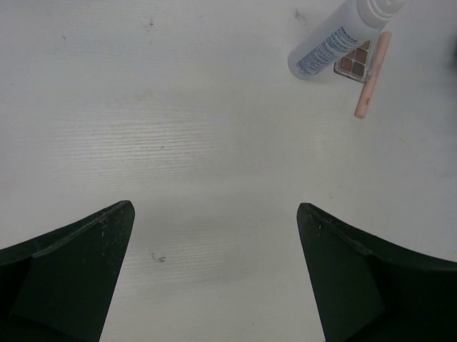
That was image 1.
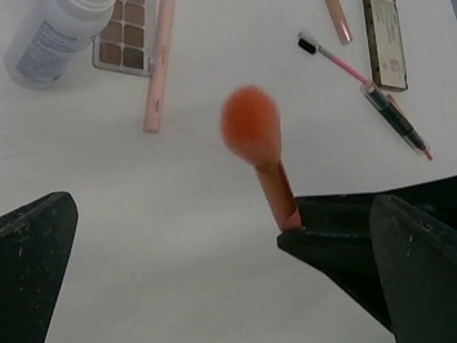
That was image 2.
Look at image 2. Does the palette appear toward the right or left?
Left
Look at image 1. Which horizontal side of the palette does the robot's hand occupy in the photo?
Left
